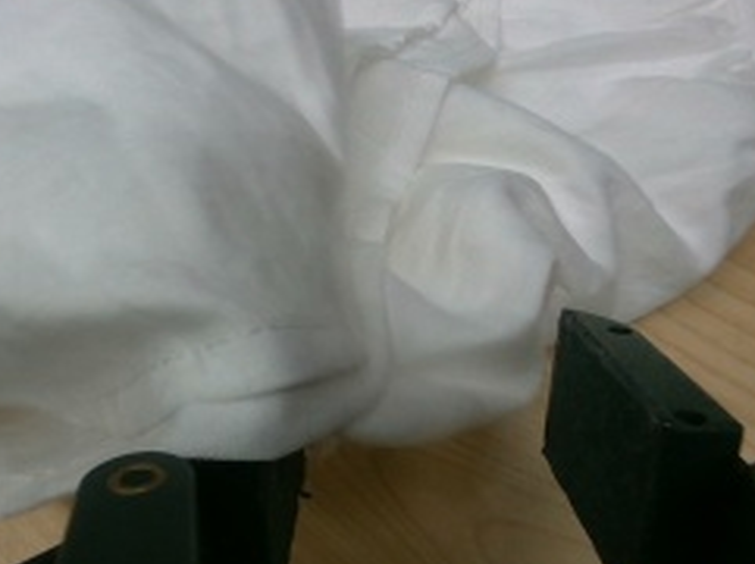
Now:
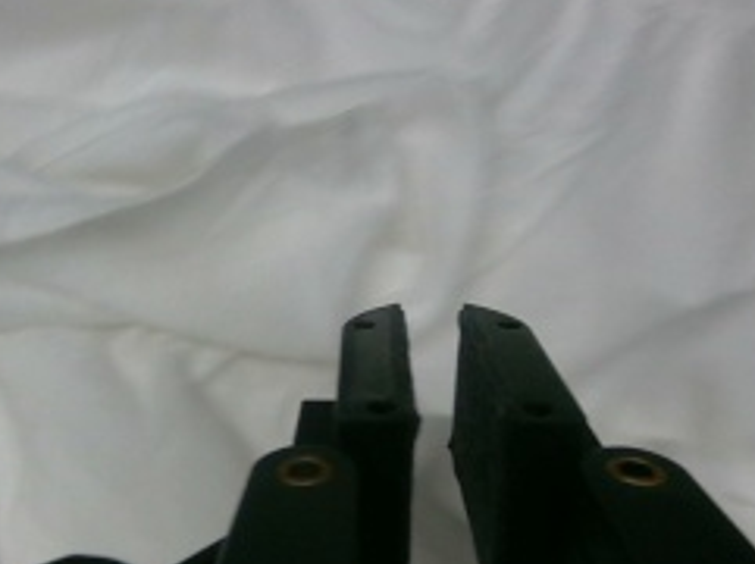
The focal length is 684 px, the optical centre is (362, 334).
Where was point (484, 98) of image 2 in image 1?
out of view
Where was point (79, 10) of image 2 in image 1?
out of view
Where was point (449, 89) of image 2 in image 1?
out of view
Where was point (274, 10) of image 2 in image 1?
out of view
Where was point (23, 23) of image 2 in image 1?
out of view
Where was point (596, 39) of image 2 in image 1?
out of view
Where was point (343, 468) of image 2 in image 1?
on the gripper
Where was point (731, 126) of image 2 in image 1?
out of view
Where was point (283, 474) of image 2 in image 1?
on the gripper
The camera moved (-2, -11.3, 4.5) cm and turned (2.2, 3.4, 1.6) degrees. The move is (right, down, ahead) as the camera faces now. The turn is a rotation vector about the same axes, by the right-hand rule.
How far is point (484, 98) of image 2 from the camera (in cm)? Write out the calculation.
In image 1: out of view, so can't triangulate
Depth: about 27.7 cm
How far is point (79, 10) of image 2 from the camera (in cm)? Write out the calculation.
In image 1: out of view, so can't triangulate
Depth: about 29.8 cm
